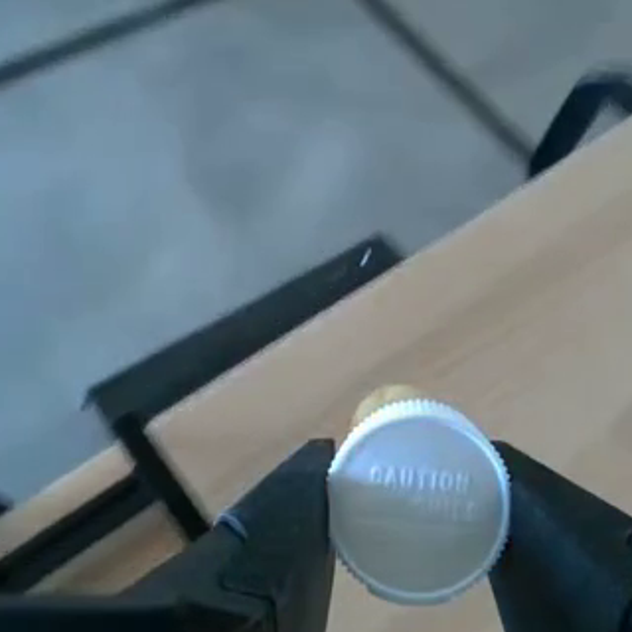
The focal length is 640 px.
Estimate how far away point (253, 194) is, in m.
1.440
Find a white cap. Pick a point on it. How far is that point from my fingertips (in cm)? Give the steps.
Where the fingertips would meet: at (419, 472), depth: about 11.0 cm
White cap: at (419, 480), depth: about 8.9 cm
Forward = object depth - fingertip depth = 8.9 - 11.0 = -2.1 cm
Right of the fingertips: about -0.2 cm
Down from the fingertips: about -0.2 cm
Total distance = sqrt(forward^2 + right^2 + down^2) = sqrt((-2.1)^2 + (-0.2)^2 + (-0.2)^2) = 2.1 cm
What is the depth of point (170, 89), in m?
1.526
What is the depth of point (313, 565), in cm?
7.5
